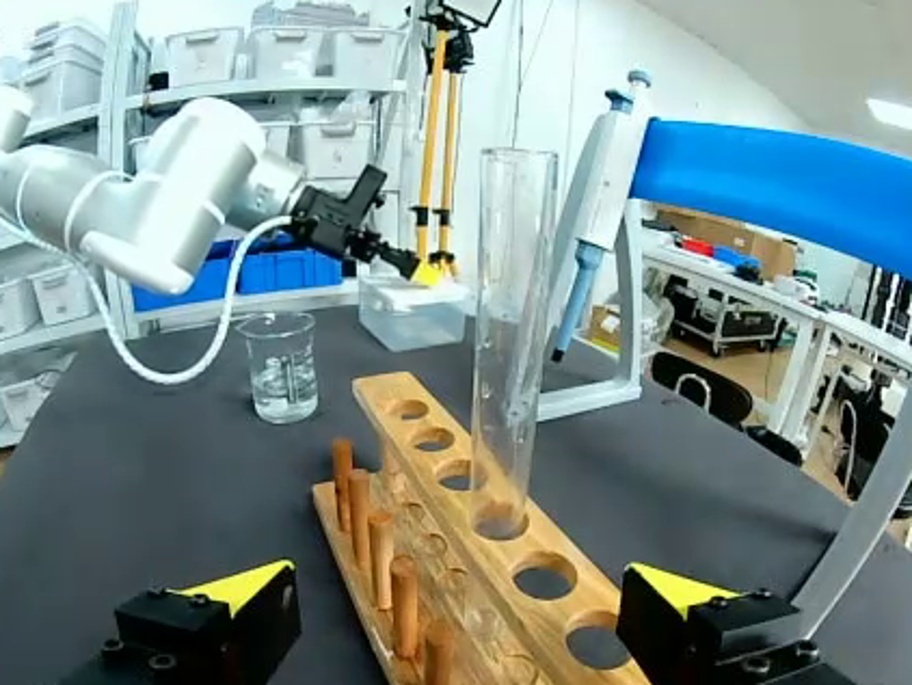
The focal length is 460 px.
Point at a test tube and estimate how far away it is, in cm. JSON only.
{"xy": [519, 180], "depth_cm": 10.3}
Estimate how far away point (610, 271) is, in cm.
305.7
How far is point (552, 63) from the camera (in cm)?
216.2
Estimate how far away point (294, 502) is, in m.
0.288
